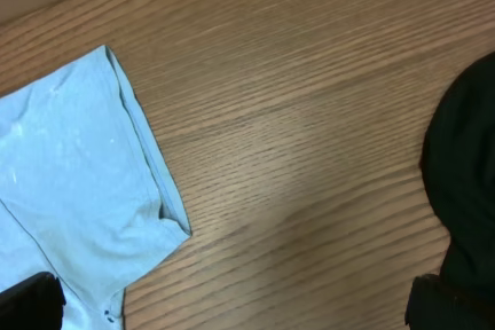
<question>The fabric @ column 38, row 191: how far in front of the fingers, along the direction the hand points? Give it in inches. Roughly is fine. Just the number.</question>
<answer>8</answer>
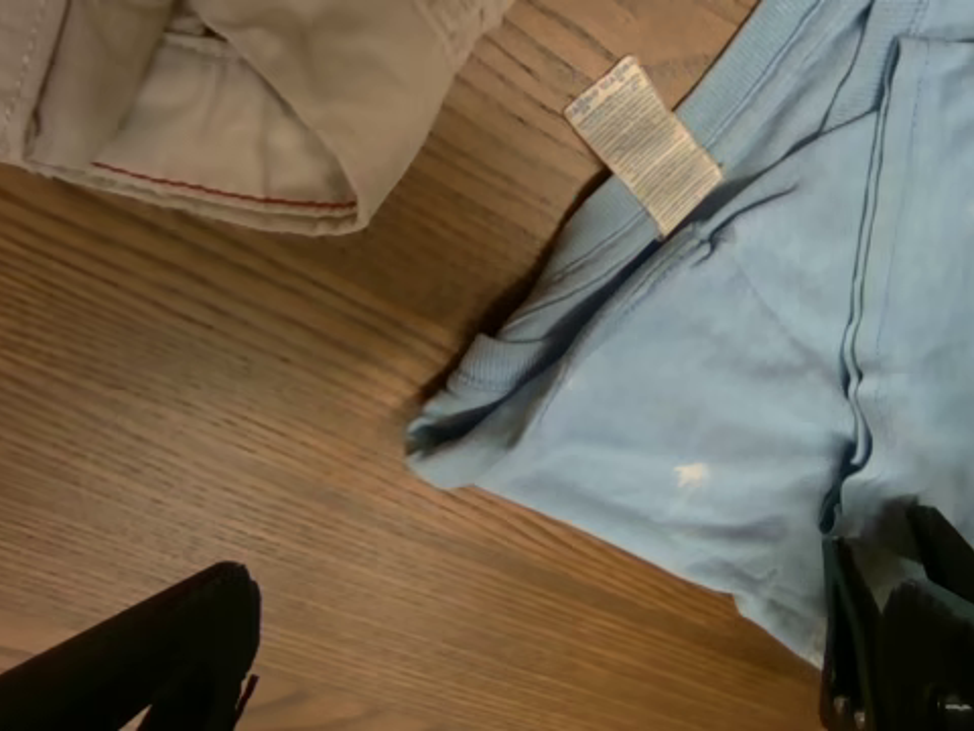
<question>The fabric @ column 918, row 327: how far in front of the fingers, along the direction the hand points? Give it in inches. Roughly is fine. Just the number.</question>
<answer>6</answer>
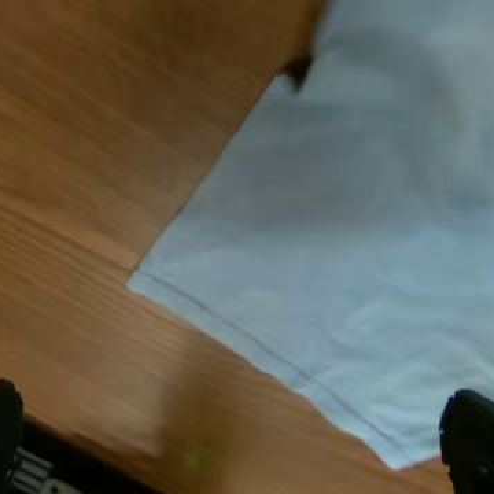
<question>The fabric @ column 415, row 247: how far in front of the fingers, along the direction the hand points? Give it in inches. Roughly is fine. Just the number.</question>
<answer>4</answer>
